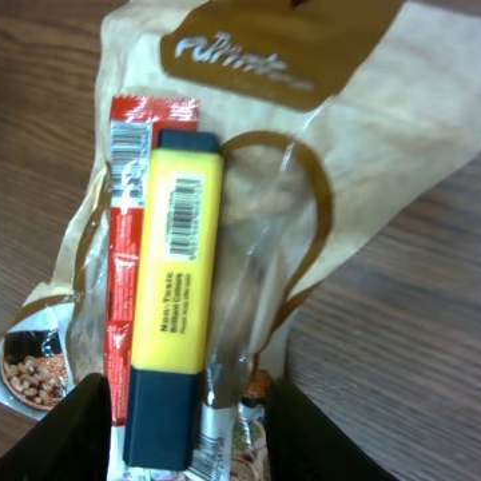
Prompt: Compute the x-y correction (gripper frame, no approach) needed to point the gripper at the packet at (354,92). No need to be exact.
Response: Right 51mm and up 56mm.

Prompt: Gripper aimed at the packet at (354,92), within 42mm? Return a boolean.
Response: False

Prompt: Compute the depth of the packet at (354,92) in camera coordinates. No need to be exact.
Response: 137mm.

